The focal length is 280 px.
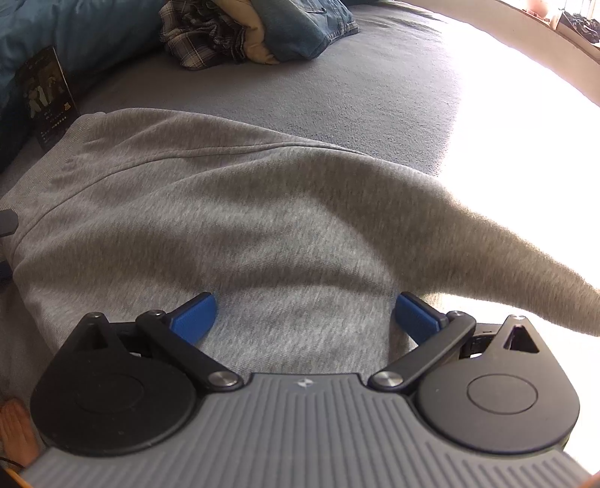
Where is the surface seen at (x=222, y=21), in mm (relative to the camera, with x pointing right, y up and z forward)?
(-115, 292, 290)

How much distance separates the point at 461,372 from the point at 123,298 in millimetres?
170

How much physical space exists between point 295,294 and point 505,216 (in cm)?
16.8

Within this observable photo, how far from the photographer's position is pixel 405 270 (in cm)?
14.9

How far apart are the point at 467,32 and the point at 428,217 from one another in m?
0.743

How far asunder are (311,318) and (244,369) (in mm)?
42

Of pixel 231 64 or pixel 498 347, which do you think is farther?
pixel 231 64

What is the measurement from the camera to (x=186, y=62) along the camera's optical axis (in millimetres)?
314

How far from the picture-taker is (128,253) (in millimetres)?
147

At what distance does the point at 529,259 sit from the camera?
0.132 m

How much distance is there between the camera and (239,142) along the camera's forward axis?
194 mm

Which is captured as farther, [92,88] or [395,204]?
[92,88]

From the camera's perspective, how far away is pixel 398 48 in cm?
36.7

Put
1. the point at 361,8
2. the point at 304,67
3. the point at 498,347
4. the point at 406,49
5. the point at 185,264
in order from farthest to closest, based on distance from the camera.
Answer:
the point at 361,8
the point at 406,49
the point at 304,67
the point at 185,264
the point at 498,347

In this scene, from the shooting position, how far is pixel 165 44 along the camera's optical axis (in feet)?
1.030

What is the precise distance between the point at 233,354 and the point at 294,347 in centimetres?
3.0

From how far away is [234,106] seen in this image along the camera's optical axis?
0.257 metres

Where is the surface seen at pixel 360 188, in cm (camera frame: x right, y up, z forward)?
(3.1, 2.6, 15.5)

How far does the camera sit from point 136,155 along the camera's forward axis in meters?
0.193

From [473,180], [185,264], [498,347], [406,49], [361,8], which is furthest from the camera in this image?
[361,8]

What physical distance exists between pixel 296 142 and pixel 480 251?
5.42 inches

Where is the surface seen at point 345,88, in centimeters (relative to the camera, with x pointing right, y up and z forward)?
(4.3, 15.8, 27.3)
